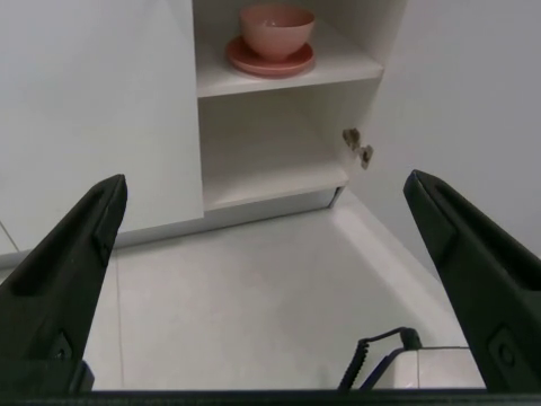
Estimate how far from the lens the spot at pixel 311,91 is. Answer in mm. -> It's 990 millimeters away.
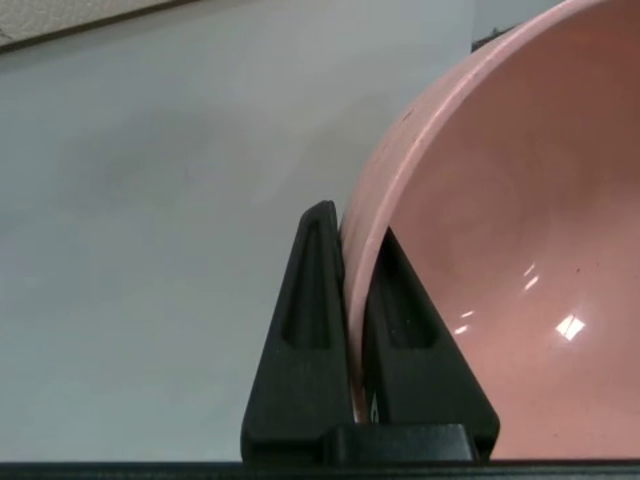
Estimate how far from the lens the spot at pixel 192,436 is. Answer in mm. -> It's 239 millimeters away.
